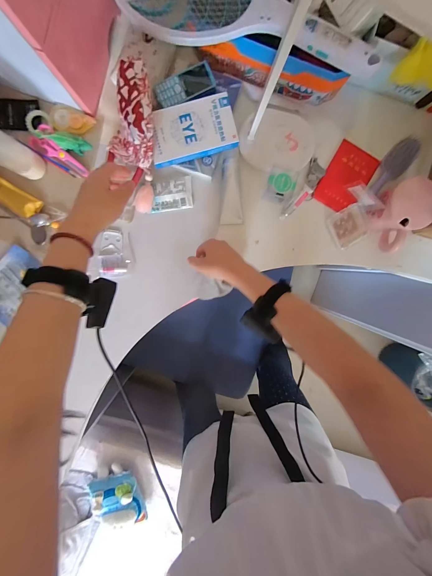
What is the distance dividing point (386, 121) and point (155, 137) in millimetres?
521

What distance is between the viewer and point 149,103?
0.41 meters

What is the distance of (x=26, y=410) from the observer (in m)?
0.21

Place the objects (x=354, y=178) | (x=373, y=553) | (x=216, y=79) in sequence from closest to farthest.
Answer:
(x=373, y=553)
(x=216, y=79)
(x=354, y=178)

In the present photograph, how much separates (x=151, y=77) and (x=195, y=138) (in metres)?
0.14

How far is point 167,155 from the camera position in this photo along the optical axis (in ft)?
1.51

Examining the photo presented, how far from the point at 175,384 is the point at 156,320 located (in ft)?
2.31

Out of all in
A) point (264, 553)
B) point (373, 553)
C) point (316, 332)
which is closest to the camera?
point (373, 553)

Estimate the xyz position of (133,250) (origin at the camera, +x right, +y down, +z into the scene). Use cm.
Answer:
(-18.8, -8.5, 53.7)

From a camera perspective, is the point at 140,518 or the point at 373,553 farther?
the point at 140,518

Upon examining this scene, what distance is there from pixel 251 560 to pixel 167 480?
2.542 feet

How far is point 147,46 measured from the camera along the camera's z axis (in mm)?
438

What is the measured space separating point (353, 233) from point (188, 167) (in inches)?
15.42

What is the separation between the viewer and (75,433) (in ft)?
1.91

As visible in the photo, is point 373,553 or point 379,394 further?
point 379,394

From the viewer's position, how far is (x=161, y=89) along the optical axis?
455mm

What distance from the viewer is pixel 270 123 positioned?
1.576 feet

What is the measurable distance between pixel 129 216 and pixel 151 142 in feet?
0.52

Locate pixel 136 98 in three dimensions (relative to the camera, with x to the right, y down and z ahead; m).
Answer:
(-0.136, -0.323, 0.404)

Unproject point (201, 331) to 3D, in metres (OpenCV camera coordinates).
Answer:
(-0.069, 0.210, 1.159)

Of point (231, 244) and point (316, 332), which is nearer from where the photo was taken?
point (316, 332)

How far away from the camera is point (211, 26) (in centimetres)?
40.7

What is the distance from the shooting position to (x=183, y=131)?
1.492 feet
